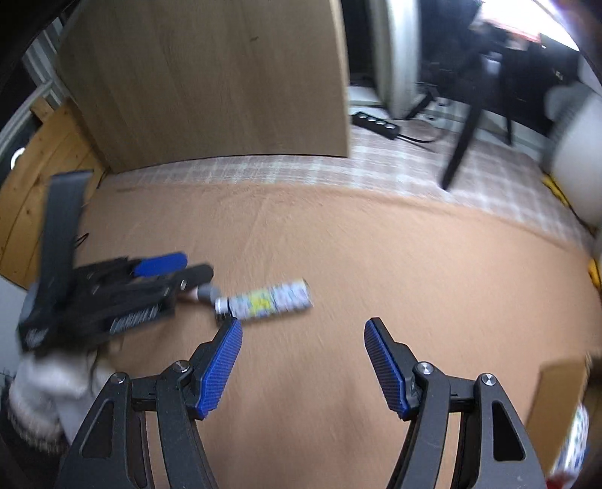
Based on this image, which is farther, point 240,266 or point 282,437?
point 240,266

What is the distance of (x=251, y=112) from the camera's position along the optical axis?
0.236m

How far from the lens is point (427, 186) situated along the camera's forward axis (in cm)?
21.2

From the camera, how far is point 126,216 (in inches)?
12.26

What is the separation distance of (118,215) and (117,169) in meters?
0.206

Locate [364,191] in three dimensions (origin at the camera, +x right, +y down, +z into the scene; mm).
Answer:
(63, -71, 223)

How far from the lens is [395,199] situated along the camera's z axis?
21.2 cm

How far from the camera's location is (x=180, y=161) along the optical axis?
0.337 metres

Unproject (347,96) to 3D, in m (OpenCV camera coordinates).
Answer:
(0.046, -0.169, 0.193)

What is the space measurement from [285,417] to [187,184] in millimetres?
316

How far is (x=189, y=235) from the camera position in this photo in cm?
25.1

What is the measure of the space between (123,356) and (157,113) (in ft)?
1.153

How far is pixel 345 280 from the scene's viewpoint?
0.189 metres

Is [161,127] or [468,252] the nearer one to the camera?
[468,252]

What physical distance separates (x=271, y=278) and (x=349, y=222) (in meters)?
0.088

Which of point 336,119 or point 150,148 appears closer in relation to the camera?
point 336,119

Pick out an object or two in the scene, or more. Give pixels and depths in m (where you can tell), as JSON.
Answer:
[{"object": "patterned tube", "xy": [270, 300], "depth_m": 0.185}, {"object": "power strip", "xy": [376, 124], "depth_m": 0.261}, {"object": "cardboard box", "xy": [557, 406]}]

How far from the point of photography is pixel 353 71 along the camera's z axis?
0.886 feet
